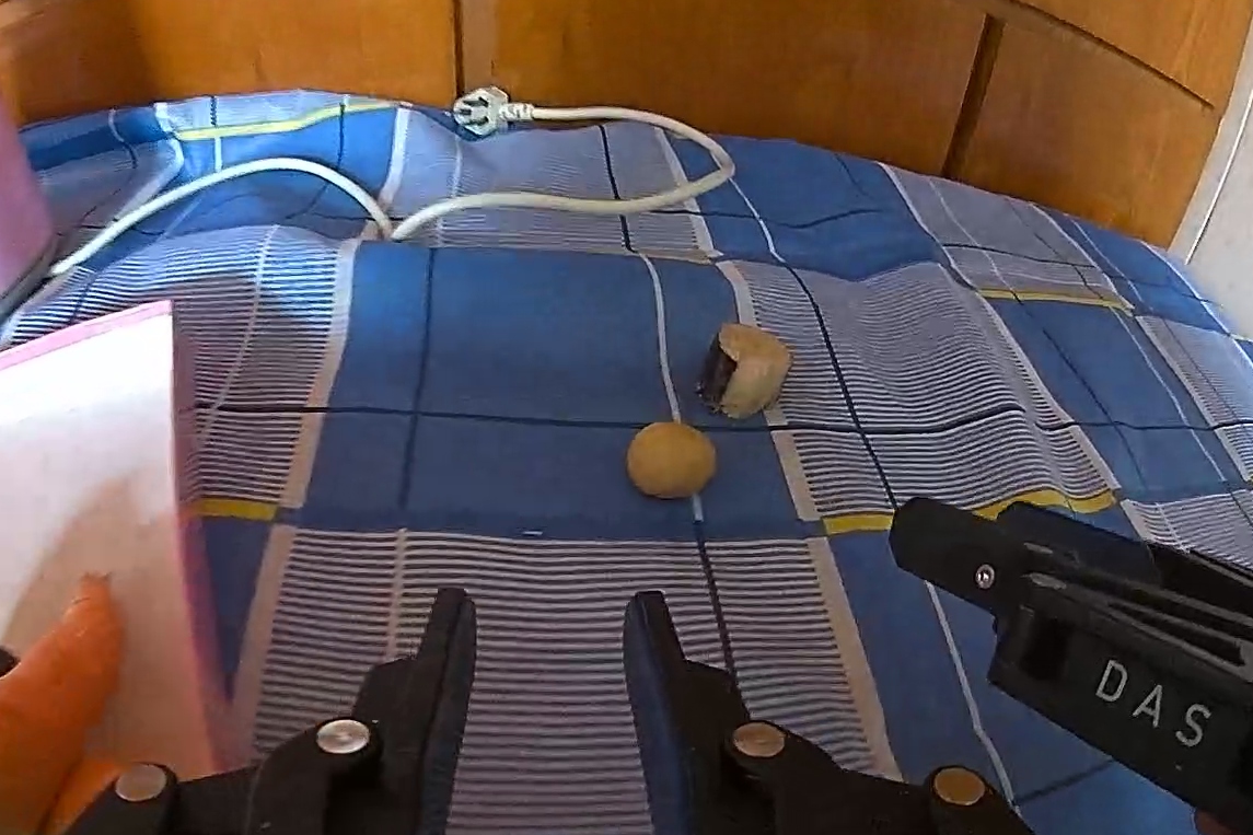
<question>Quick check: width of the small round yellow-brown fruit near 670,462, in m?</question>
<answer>Approx. 0.03 m.</answer>
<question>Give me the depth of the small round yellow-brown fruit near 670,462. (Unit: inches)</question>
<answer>Approx. 8 in.</answer>
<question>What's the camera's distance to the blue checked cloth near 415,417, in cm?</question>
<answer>Approx. 24 cm.</answer>
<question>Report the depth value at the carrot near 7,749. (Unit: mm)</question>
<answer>Approx. 94 mm.</answer>
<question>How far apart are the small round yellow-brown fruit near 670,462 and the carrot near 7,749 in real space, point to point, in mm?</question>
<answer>Approx. 199 mm.</answer>
